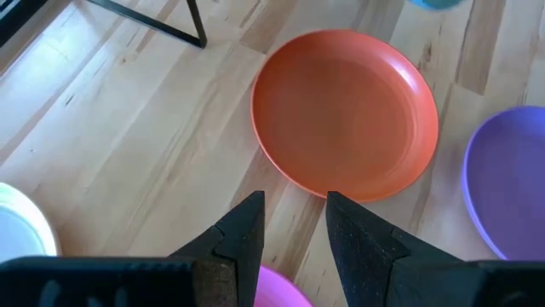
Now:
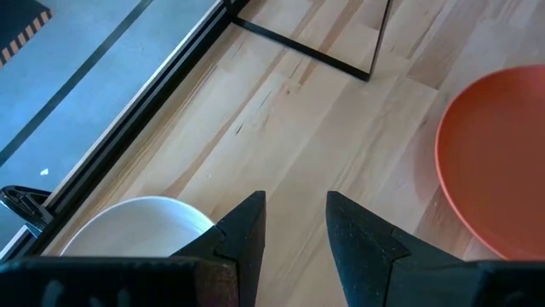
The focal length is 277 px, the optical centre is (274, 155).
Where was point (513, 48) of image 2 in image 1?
[326, 19]
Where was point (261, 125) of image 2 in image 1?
[94, 95]
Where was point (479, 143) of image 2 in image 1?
[295, 97]
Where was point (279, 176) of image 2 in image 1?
[113, 144]
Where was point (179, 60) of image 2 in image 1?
out of view
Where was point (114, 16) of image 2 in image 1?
out of view
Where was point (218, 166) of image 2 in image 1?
[44, 140]
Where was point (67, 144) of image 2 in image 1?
out of view
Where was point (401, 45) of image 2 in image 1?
[235, 15]
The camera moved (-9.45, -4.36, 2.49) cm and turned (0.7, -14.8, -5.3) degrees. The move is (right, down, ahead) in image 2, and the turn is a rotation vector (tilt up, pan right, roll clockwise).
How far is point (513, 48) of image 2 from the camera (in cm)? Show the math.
Match in image 1: (326, 19)
Lens distortion: small
Without the rotation = (326, 19) rotated by (-0.7, 14.8, 5.3) degrees = (419, 20)
Shift in x = 419 - 513 = -94 px
Pixels from centre = 419 - 274 = 145 px
Depth = (focal length * move right - pixels from centre * move ahead) / shift = (277 * (-9.45) - 145 * 2.49) / (-94) = (-2617.65 - 361.05) / (-94) = -2978.7 / (-94) = 31.7 cm
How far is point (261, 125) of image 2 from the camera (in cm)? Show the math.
Match in image 1: (94, 95)
Lens distortion: small
Without the rotation = (94, 95) rotated by (-0.7, 14.8, 5.3) degrees = (188, 94)
Shift in x = 188 - 261 = -73 px
Pixels from centre = 188 - 274 = -86 px
Depth = (focal length * move right - pixels from centre * move ahead) / shift = (277 * (-9.45) - (-86) * 2.49) / (-73) = (-2617.65 - (-214.14)) / (-73) = -2403.51 / (-73) = 32.9 cm
